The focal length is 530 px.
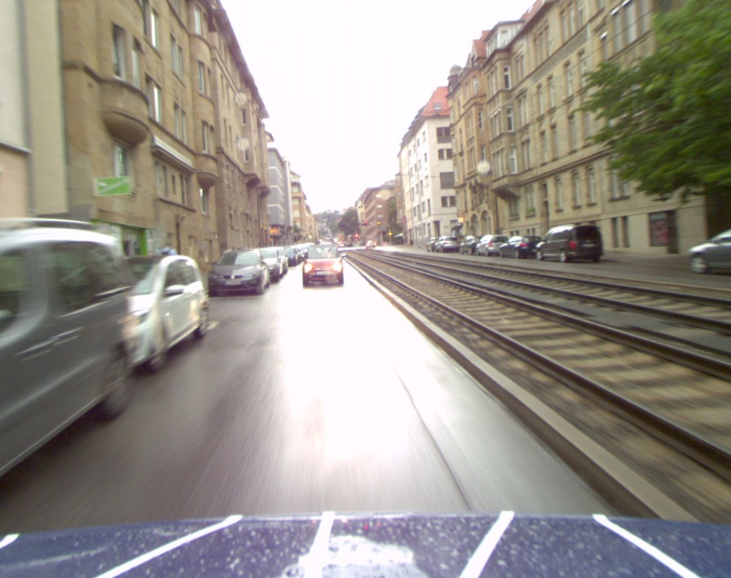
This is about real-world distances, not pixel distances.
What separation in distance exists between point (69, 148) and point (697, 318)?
15.4 metres

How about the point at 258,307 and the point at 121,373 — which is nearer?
the point at 121,373

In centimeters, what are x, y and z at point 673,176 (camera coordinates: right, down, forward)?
(975, -365, 1744)

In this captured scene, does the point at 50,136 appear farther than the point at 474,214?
No

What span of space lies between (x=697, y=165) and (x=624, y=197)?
13515 mm

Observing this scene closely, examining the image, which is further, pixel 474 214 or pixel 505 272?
pixel 474 214

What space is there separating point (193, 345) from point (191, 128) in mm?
20771

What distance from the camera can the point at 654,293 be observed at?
11813mm

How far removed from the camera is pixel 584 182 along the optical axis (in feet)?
111

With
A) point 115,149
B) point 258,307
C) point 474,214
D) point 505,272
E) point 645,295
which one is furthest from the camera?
point 474,214

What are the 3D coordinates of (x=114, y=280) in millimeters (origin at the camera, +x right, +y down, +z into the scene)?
(-2490, -89, 5047)

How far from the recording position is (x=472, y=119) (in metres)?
52.9

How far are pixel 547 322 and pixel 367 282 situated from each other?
1033 centimetres

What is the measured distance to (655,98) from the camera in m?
21.3

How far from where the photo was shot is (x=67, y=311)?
4.40 m

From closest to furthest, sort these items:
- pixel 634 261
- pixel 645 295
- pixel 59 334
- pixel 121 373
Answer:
pixel 59 334 → pixel 121 373 → pixel 645 295 → pixel 634 261

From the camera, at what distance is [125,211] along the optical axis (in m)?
17.1

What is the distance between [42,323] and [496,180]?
46916mm

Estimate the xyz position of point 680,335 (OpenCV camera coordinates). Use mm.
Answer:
(4209, 595, 7538)

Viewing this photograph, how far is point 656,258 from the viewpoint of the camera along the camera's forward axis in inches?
959

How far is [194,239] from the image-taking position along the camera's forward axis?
25619mm

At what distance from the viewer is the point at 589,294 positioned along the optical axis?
1341 centimetres

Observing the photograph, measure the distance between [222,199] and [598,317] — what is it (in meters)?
30.1
